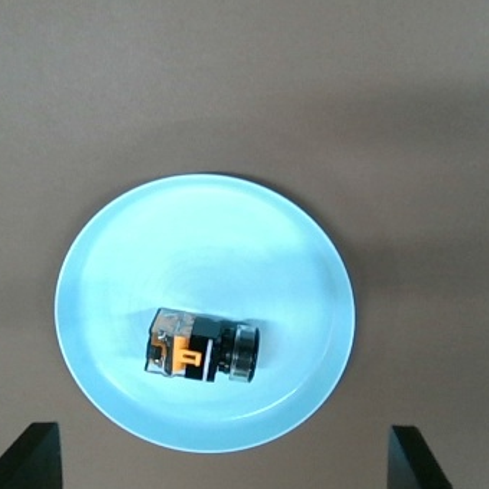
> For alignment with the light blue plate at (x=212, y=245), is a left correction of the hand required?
Yep.
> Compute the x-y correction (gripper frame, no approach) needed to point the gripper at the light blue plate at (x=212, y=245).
It's 0.019 meters to the left and 0.046 meters up in the gripper's frame.
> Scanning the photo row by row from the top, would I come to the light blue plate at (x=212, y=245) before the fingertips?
Yep.
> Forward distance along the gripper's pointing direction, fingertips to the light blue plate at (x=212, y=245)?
0.188 meters ahead.
